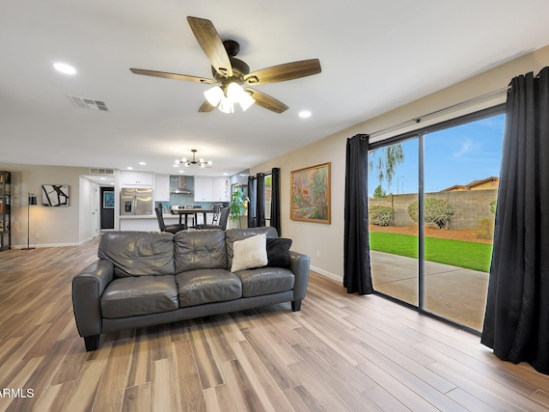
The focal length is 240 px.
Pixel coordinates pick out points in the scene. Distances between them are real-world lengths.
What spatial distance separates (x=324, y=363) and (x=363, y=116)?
2.97 metres

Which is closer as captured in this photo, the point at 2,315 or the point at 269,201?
the point at 2,315

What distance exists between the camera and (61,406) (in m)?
1.48

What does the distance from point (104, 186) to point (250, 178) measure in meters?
7.45

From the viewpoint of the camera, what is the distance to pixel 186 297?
2.33 meters

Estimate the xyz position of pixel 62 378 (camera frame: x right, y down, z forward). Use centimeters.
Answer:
(-151, 123, 172)

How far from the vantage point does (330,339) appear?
90.7 inches

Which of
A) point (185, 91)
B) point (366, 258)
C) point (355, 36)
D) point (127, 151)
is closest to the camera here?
point (355, 36)

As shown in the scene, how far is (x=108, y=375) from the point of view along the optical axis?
1.76 meters

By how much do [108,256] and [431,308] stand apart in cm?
385

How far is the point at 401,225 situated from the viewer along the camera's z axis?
4.45m

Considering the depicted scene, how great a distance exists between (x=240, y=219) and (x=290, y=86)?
20.3ft

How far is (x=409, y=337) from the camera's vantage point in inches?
92.4

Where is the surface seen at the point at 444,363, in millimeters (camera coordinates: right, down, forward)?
(1349, 1252, 1948)

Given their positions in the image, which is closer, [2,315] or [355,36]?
[355,36]

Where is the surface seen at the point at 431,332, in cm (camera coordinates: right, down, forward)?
(156, 126, 244)

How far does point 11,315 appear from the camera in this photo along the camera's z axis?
2676 millimetres

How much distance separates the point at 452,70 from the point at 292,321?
290cm

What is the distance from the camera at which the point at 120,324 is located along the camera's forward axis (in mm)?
2110

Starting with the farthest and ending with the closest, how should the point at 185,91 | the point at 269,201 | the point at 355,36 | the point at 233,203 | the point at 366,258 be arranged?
1. the point at 233,203
2. the point at 269,201
3. the point at 366,258
4. the point at 185,91
5. the point at 355,36

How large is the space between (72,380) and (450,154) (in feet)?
17.4

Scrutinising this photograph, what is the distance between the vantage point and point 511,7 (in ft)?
4.96

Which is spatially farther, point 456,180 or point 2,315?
point 456,180
